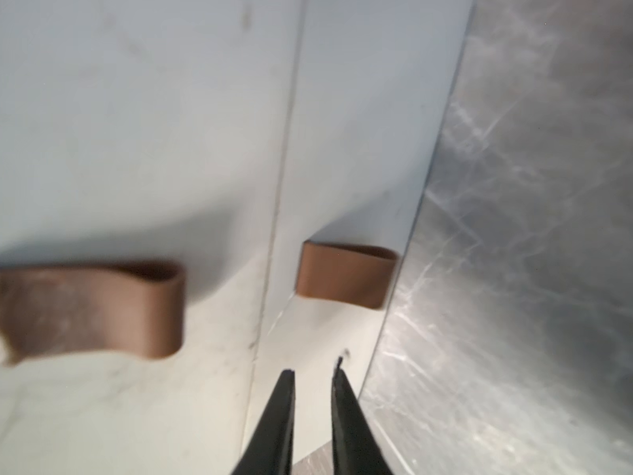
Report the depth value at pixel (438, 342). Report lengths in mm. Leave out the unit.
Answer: 121
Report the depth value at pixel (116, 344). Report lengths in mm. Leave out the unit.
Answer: 65
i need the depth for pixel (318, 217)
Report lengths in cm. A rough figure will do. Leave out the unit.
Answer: 9
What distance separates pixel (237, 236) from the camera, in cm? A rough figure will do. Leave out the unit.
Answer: 8
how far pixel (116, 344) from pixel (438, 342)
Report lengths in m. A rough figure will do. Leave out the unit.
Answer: 0.12
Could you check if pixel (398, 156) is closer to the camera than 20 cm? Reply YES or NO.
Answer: YES
